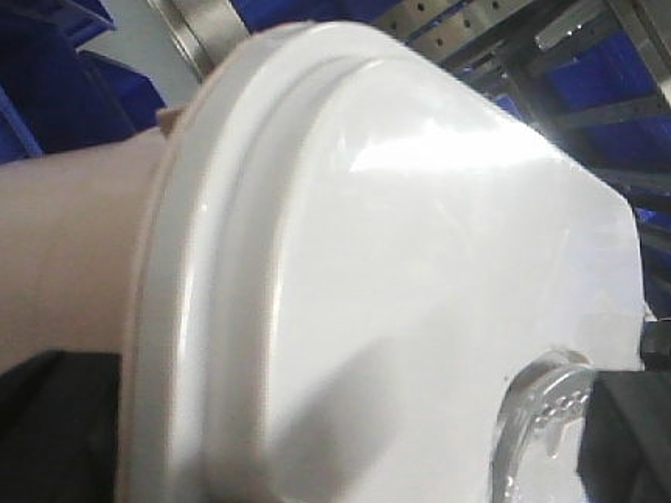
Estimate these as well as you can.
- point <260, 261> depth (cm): 10.4
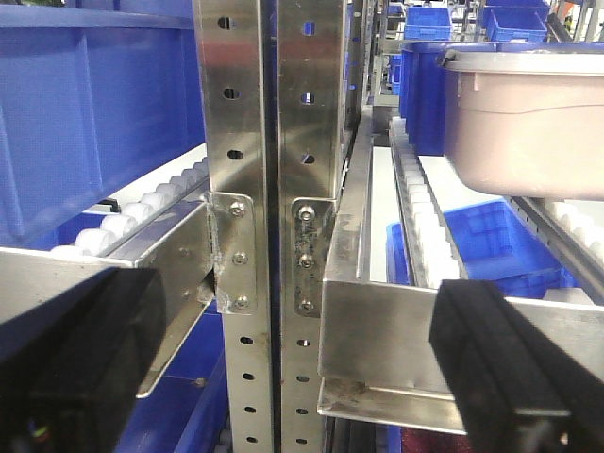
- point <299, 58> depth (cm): 33.3
